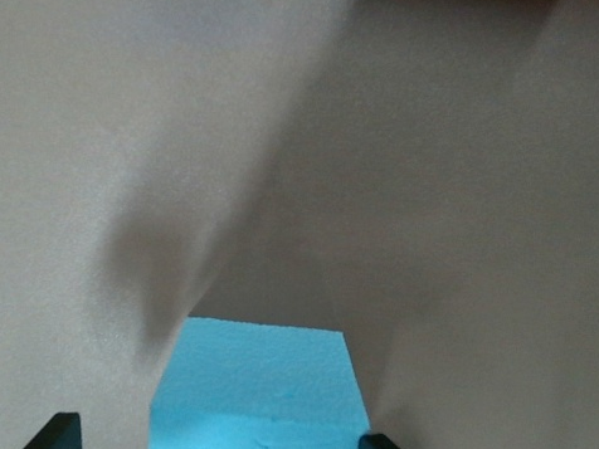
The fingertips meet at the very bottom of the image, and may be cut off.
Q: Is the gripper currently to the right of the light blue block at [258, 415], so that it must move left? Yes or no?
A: No
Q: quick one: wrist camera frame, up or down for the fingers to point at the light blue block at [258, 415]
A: I'd say up.
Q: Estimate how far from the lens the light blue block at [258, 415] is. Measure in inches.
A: It's about 5.0 inches away.
